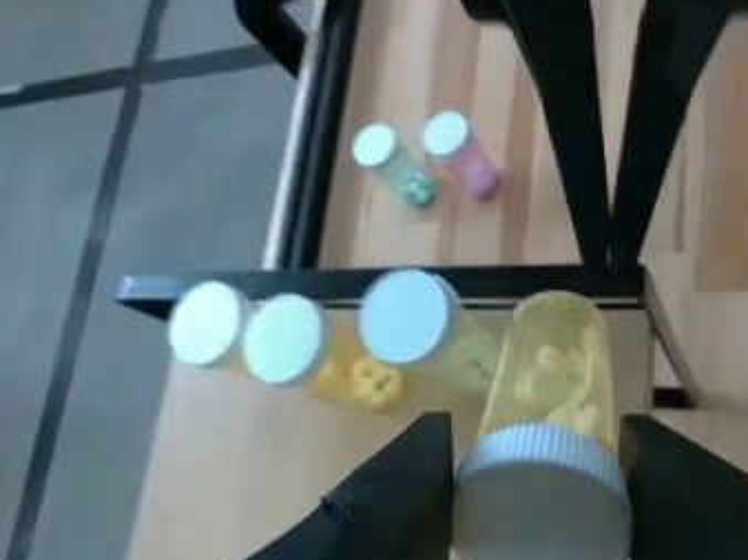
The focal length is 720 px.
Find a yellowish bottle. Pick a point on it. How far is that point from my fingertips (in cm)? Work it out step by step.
Where the fingertips would meet: pixel (548, 449), depth ≈ 11.0 cm
Yellowish bottle: pixel (538, 485), depth ≈ 9.0 cm
Forward = object depth − fingertip depth = 9.0 − 11.0 = -2.0 cm
Right of the fingertips ≈ -0.3 cm
Down from the fingertips ≈ 0.1 cm
Distance = √(forward² + right² + down²) = √((-2.0)² + (-0.3)² + 0.1²) = 2.0 cm
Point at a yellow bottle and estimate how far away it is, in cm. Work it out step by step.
Location: (421, 333)
Opposite edges: (416, 371), (446, 284)
Apparent span = √((446 − 416)² + (371 − 284)²) = 92 px
Real span ≈ 2.5 cm
Distance = focal length × real span ÷ apparent span = 720 × 2.5 ÷ 92 = 19.6 cm
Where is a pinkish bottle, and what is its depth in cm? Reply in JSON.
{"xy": [450, 142], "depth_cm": 38.4}
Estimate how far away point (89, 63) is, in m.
2.008
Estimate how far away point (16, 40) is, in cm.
217.8
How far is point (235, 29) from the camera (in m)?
1.811
